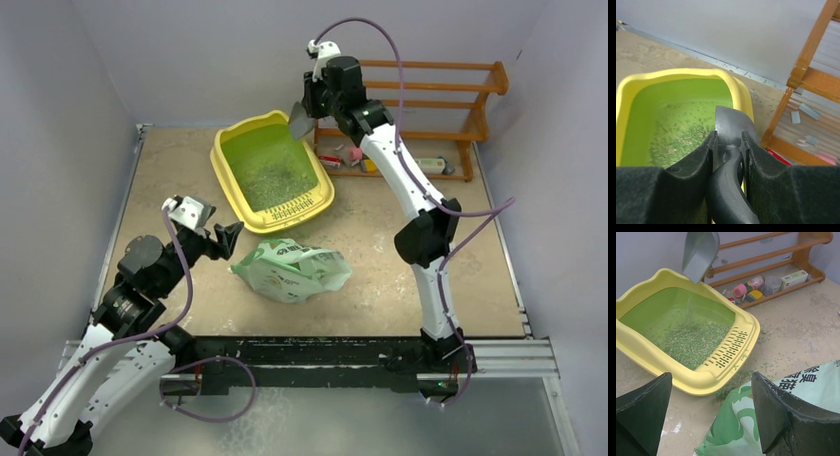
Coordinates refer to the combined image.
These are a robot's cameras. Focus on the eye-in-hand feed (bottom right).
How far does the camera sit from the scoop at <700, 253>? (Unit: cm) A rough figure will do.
42 cm.
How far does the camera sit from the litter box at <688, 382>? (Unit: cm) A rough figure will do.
36 cm.
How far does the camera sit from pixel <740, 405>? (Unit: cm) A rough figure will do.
30 cm.
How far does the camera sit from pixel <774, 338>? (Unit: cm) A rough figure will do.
57 cm.
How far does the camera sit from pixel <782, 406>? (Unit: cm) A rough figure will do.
8 cm.
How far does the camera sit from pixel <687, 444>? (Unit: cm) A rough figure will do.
37 cm.
